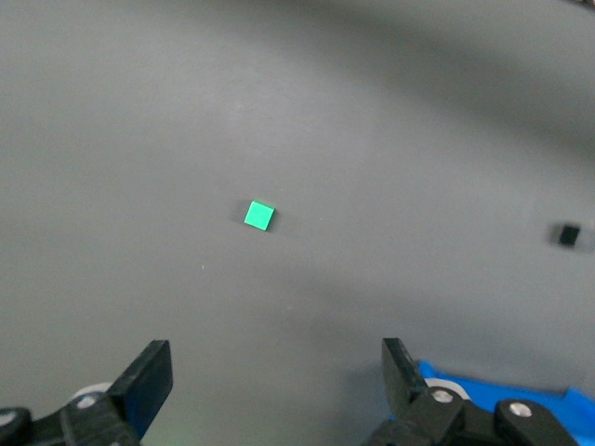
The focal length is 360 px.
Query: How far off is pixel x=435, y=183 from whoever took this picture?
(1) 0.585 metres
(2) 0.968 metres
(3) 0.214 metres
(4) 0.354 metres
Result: (1) 0.585 metres
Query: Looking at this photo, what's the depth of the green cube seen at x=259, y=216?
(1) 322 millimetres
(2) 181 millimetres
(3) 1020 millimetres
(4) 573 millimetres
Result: (4) 573 millimetres
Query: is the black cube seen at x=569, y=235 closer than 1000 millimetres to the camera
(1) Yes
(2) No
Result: (1) Yes
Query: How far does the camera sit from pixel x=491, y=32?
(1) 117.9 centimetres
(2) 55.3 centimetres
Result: (2) 55.3 centimetres
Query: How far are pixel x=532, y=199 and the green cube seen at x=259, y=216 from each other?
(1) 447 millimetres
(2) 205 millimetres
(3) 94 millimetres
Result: (1) 447 millimetres
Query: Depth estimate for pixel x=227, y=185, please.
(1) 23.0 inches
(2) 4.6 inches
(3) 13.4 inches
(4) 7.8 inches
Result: (1) 23.0 inches
